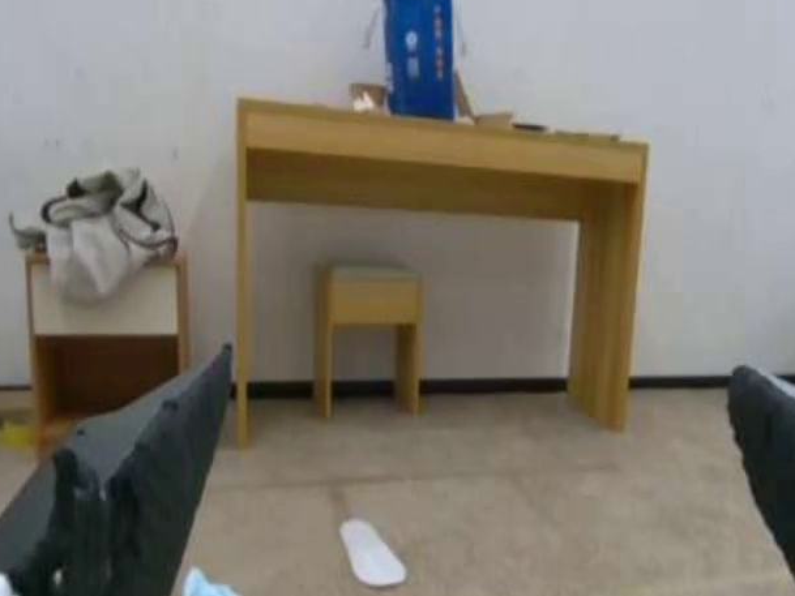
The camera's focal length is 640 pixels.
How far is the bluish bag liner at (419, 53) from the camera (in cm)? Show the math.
True span ≈ 21.3 cm
Edge pixels: (385, 55), (453, 52)
Span in pixels = sqrt((453 - 385)^2 + (55 - 52)^2) = 68 px
Distance from the camera = focal length * true span / span in pixels = 640 * 21.3 / 68 = 200.5 cm
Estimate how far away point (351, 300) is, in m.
2.183
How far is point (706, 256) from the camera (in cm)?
283.8
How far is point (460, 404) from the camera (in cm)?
247.5
